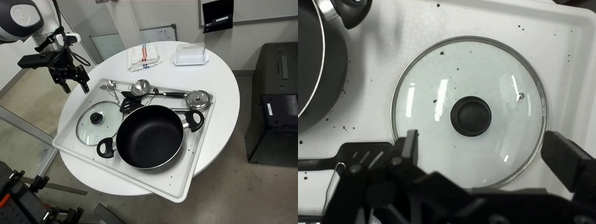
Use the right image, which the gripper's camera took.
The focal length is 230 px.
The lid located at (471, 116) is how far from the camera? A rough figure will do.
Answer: 36 centimetres.
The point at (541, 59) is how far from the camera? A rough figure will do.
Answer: 39 centimetres.
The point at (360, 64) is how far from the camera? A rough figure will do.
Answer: 38 centimetres.
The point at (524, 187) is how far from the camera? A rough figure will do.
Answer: 40 centimetres.
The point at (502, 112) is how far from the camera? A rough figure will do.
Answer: 39 centimetres.
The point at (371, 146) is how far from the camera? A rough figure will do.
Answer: 37 centimetres.
